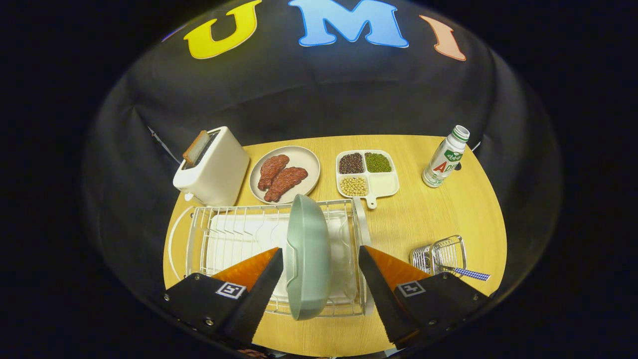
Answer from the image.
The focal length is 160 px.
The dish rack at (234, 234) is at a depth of 33.0 cm.
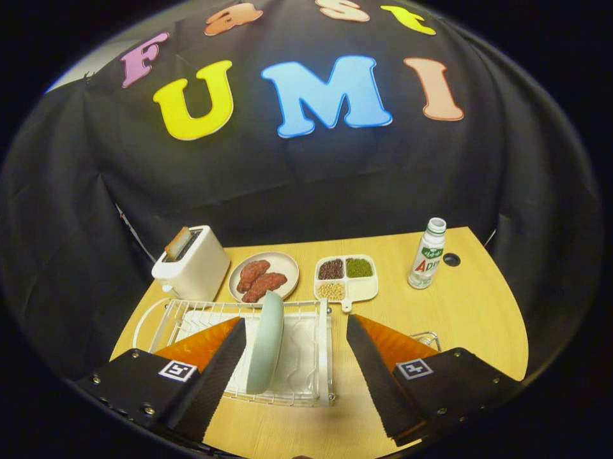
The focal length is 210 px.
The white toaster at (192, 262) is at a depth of 43.7 cm.
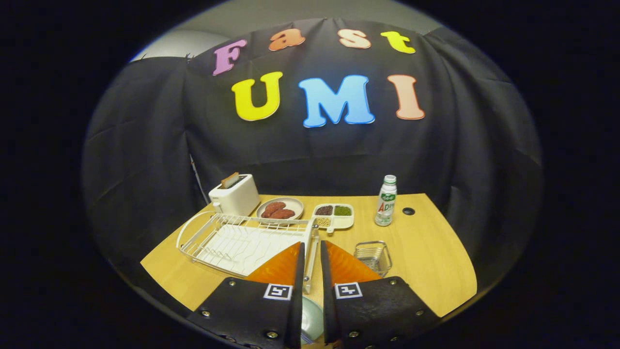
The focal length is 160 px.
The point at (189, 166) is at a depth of 81.3 cm.
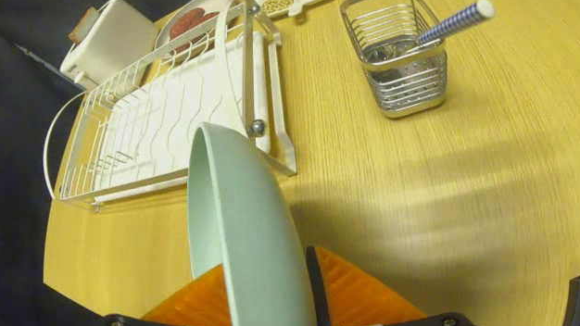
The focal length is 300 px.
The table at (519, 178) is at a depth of 19.8 cm.
